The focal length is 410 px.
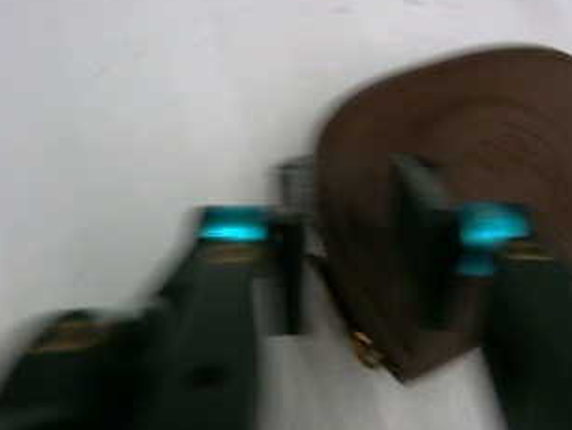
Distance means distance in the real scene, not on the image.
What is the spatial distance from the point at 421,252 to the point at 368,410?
0.058 metres

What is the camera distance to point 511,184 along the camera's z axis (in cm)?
12.3

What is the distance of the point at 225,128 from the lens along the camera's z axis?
145 mm

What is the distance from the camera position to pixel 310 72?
0.154 meters

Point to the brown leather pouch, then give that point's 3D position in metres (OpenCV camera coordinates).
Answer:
(503, 192), at (0.068, -0.007, 0.121)

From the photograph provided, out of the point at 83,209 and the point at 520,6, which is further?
the point at 520,6

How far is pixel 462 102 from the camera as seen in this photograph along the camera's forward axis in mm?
132

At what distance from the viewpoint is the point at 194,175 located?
0.139 meters

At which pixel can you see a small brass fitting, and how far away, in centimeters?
[364,348], 11.3 centimeters

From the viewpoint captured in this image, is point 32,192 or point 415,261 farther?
point 32,192

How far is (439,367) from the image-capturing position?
0.370 ft

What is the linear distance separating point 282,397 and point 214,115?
0.313 feet

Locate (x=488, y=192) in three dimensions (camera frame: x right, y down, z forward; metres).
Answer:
(0.063, -0.007, 0.121)

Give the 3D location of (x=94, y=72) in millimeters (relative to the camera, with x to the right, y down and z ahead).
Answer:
(-68, -51, 152)

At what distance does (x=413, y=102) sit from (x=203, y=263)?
9.4 cm

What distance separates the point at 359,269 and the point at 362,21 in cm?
11.0

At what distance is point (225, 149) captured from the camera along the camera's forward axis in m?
0.143

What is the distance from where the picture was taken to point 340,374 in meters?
0.119
